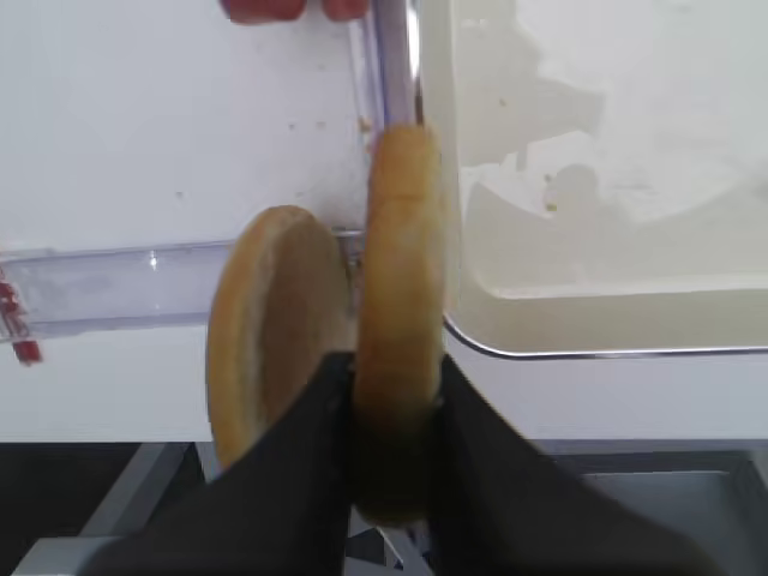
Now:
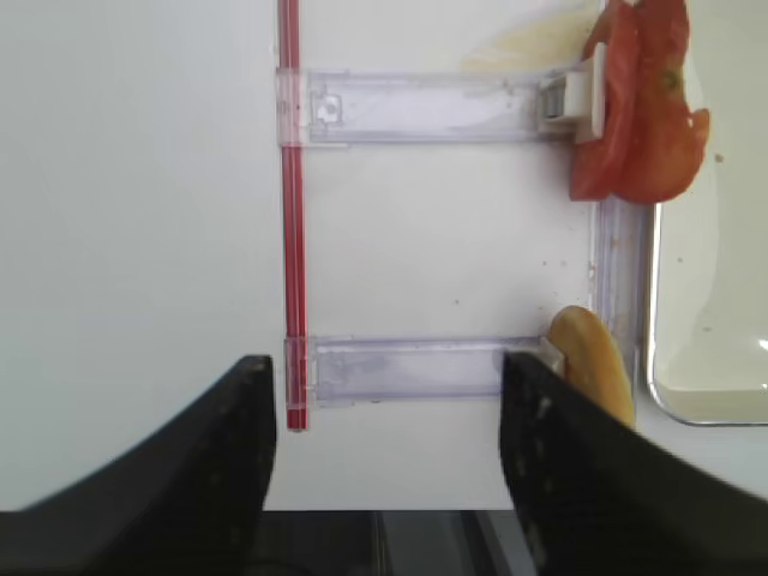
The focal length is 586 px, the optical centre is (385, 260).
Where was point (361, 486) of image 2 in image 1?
[126, 422]
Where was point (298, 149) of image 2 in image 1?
out of view
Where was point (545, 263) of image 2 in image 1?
[292, 127]
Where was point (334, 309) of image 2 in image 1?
[14, 213]
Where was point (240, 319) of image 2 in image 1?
out of view
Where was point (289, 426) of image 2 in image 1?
[21, 360]
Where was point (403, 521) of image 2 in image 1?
hidden
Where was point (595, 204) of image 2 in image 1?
[354, 19]
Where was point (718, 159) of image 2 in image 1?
out of view
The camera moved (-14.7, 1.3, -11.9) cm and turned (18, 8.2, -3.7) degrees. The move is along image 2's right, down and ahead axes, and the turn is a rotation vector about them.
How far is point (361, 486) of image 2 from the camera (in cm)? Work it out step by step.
In image 1: (126, 422)
Lens distortion: small
With the camera's turn undone = (126, 422) rotated by (-18, -8.2, 3.7) degrees = (-55, 648)
Shift in x = -55 - 361 = -416 px
Pixels from centre = -55 - 385 = -440 px
Depth = (focal length · move right - pixels from centre · move ahead) / shift = (586 · (-14.7) - (-440) · (-11.9)) / (-416) = (-8614.2 - 5236) / (-416) = -13850.2 / (-416) = 33.3 cm
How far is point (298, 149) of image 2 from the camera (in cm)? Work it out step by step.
In image 1: out of view, so can't triangulate
Estimated depth ≈ 30.9 cm
